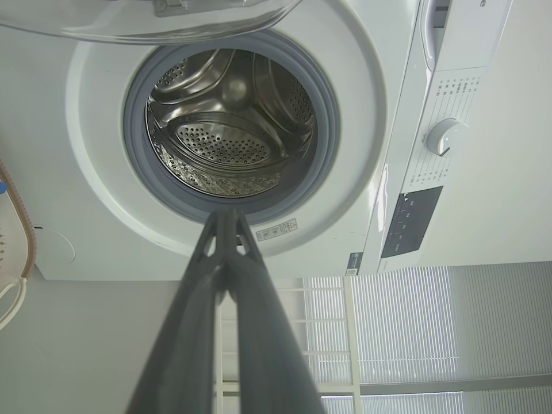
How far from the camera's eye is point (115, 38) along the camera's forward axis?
13.76 inches

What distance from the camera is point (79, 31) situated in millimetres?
327

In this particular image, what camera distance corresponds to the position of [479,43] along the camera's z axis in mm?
404

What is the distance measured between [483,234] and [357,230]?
0.962ft

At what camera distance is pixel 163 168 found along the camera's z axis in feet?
1.626

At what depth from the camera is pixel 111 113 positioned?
0.406 metres

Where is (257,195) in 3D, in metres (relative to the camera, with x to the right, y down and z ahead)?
(-0.038, -0.021, 0.551)

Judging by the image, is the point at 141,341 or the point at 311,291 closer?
the point at 141,341

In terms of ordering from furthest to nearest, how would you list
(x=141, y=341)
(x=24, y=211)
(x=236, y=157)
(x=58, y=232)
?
(x=141, y=341) > (x=236, y=157) > (x=58, y=232) > (x=24, y=211)

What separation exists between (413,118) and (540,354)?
2329 millimetres

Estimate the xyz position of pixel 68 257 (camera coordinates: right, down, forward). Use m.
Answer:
(-0.441, 0.110, 0.549)

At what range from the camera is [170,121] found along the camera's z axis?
0.794 m

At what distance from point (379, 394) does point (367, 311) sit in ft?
1.685

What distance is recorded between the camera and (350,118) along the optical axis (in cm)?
44.2

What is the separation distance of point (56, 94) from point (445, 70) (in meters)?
0.559

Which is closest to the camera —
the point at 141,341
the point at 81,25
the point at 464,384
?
the point at 81,25

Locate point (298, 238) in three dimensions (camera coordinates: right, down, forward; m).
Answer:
(0.043, 0.064, 0.573)

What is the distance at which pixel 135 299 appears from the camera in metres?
1.112

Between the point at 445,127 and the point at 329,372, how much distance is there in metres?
1.873

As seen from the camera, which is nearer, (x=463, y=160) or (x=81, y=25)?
(x=81, y=25)

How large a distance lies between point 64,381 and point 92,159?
64.4cm

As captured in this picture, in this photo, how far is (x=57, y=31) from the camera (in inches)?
12.68

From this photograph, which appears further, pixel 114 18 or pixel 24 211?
pixel 24 211
